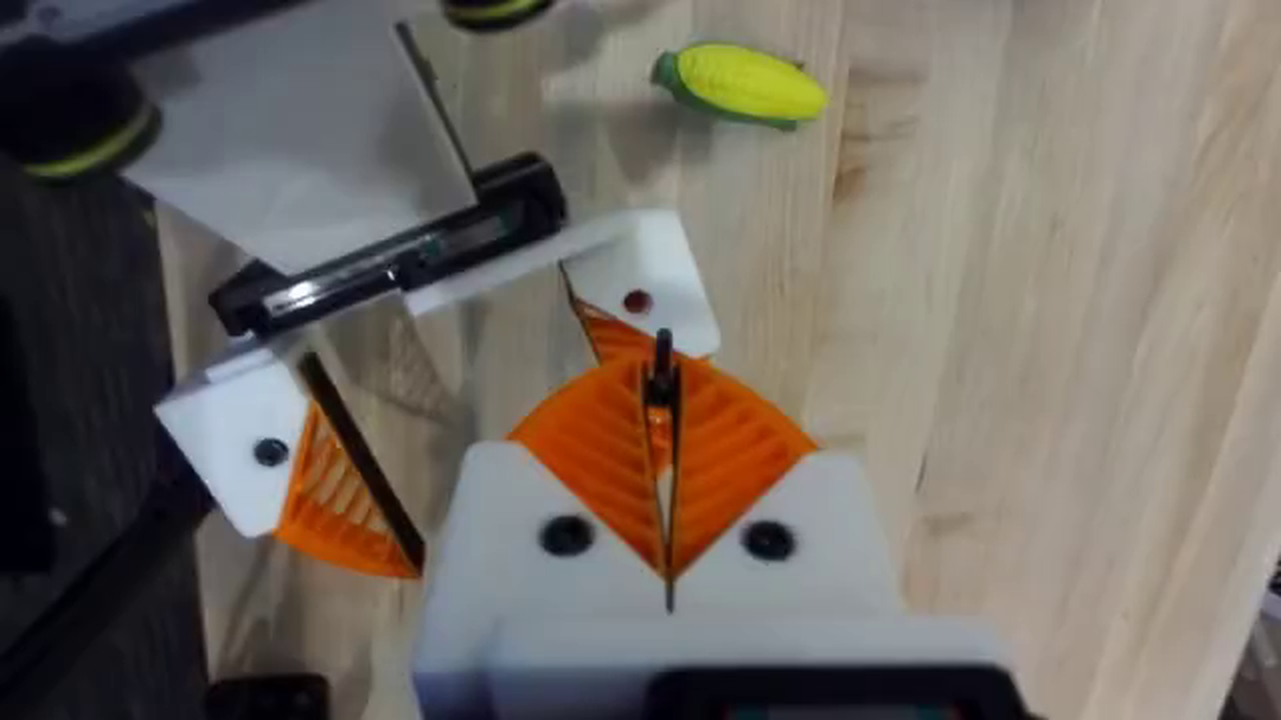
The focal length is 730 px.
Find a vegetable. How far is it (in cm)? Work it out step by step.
Pixel: (737, 85)
Endpoints: (656, 61), (826, 106)
Span in the image = sqrt((826 - 656)^2 + (106 - 61)^2) = 176 px
Physical span ≈ 9.2 cm
Distance = focal length * physical span / span in the image = 730 * 9.2 / 176 = 38.2 cm
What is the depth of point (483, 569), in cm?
13.0
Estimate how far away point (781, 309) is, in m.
0.432
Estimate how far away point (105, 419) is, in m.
1.236
